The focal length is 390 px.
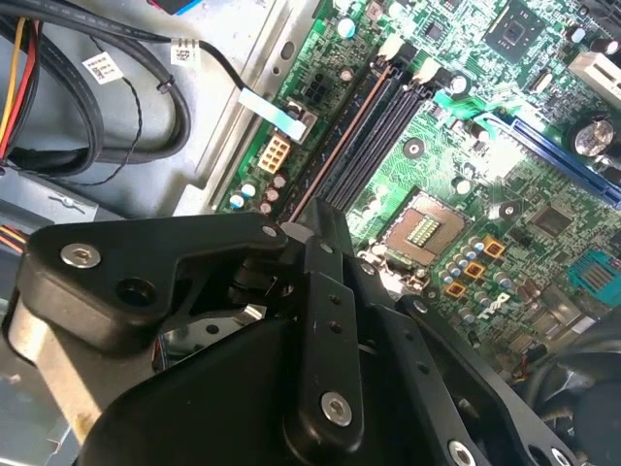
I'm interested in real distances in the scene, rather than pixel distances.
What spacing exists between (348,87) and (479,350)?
22.0 cm

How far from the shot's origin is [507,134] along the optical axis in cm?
21.3

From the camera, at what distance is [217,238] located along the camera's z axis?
9.7cm

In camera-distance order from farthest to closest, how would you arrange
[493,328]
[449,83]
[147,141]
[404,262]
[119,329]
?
1. [493,328]
2. [404,262]
3. [147,141]
4. [449,83]
5. [119,329]

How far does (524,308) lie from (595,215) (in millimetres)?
79

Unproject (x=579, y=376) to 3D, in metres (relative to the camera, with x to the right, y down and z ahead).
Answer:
(0.151, 0.081, 0.213)

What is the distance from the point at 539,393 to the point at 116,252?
251 millimetres

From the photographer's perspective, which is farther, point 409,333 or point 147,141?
point 147,141

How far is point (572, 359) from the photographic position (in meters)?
0.220

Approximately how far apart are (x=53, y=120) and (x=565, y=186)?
0.302m

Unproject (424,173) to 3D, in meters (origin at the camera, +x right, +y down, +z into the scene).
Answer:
(0.067, -0.035, 0.224)

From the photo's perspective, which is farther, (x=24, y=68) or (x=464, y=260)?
(x=464, y=260)

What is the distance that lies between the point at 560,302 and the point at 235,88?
251 mm

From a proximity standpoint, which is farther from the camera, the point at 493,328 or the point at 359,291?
the point at 493,328

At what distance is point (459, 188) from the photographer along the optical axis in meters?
0.228

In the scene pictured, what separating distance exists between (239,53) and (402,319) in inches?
6.76

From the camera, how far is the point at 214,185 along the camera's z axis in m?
0.235

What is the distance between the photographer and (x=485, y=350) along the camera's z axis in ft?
0.958

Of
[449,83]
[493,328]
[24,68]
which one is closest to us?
[24,68]

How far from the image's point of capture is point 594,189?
0.729 feet

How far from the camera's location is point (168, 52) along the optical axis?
0.658ft

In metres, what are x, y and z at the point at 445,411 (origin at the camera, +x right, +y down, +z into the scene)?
(0.026, 0.034, 0.072)

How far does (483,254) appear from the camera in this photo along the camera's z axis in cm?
25.1
